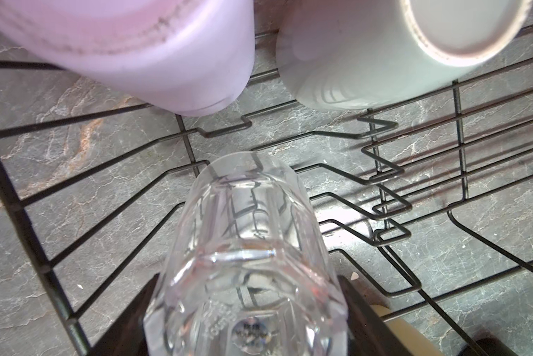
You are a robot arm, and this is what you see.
If the photo were rotated a quarter turn counterclockwise, would the rack at (370, 144) end up nearer the top or bottom?
(1) top (2) bottom
=> (1) top
From the camera's viewpoint, on which side of the mug at (406, 12) is the lilac tumbler at (139, 16) located: left or right?
(1) right (2) left
=> (2) left
Measuring how far the lilac tumbler at (139, 16) is from the mug at (406, 12), with the tape's end hooked on the mug at (406, 12), which way does the tape run across the photo: right or left?
(1) left (2) right
=> (1) left
